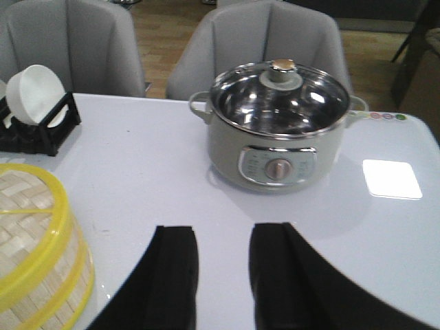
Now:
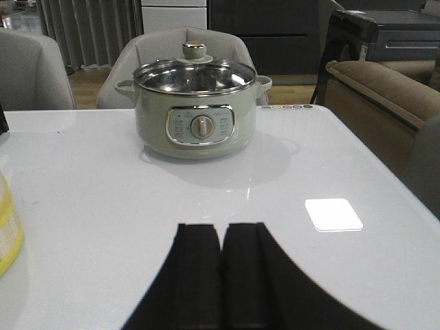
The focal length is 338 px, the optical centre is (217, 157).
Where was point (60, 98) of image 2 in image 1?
[130, 79]
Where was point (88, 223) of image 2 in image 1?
hidden
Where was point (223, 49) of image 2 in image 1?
[309, 33]
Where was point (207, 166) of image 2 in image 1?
[277, 201]
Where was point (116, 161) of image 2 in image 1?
[183, 179]
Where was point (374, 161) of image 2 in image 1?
out of view
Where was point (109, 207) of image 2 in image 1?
hidden
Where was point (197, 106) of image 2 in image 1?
[277, 149]
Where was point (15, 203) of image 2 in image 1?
[87, 227]
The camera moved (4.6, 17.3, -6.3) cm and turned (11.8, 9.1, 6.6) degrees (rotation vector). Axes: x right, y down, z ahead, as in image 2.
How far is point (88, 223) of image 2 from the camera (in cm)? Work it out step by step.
In image 1: hidden, so can't triangulate
Depth ≈ 49.5 cm
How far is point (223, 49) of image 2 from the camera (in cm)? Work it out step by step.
In image 1: (309, 33)
Lens distortion: small
Without the rotation = (309, 33) rotated by (-11.8, -9.1, -6.6) degrees = (240, 104)
Parallax in y = 104 − 49 = 55 px
Pixels from centre = 104 − 157 = -53 px
Depth = (focal length × move down − pixels from centre × move ahead) ÷ parallax = (338 × 17.3 − (-53) × (-6.3)) ÷ 55 = (5847.4 − 333.9) ÷ 55 = 5513.5 ÷ 55 = 100.2 cm
